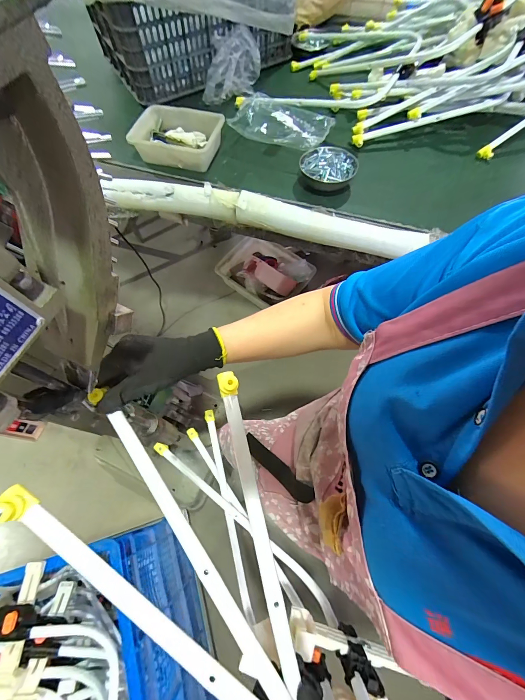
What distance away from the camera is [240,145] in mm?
872

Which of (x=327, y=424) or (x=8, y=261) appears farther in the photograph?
(x=327, y=424)

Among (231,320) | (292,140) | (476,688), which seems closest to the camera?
(476,688)

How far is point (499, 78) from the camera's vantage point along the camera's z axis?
772mm

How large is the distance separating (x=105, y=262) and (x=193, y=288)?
1572 mm

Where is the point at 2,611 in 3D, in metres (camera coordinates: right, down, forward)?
(-0.509, 0.510, 0.574)

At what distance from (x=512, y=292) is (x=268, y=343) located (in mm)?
233

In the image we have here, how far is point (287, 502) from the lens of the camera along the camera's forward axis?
53.6cm

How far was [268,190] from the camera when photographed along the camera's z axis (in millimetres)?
790

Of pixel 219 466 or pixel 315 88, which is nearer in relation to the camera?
pixel 219 466

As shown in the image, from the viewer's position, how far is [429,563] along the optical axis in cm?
17.5

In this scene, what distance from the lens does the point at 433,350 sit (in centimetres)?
20.6

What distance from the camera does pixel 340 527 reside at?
0.25 m

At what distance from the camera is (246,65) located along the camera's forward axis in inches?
39.18

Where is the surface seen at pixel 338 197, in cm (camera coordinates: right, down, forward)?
(20.6, -41.2, 79.5)

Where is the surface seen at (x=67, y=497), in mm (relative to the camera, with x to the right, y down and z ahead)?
(-843, 635, 1271)

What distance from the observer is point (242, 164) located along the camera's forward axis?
0.85 meters

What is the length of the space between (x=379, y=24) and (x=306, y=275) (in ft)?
3.08

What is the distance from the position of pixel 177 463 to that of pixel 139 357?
419 mm

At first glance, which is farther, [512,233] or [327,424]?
[327,424]

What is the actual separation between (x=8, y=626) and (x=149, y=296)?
57.73 inches

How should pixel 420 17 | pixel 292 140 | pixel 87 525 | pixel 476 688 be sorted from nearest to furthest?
pixel 476 688
pixel 292 140
pixel 420 17
pixel 87 525

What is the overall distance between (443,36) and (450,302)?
1245 mm
